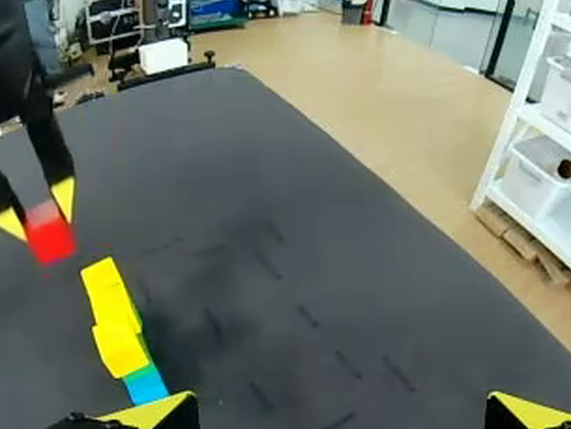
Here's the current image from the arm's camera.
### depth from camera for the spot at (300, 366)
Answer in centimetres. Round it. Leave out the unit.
34

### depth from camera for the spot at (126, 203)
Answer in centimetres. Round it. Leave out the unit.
50

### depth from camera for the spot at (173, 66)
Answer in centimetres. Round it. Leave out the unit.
228

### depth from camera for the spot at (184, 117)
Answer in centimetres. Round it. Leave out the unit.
68

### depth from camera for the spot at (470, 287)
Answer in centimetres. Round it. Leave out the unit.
41

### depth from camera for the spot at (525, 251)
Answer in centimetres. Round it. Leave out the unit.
140

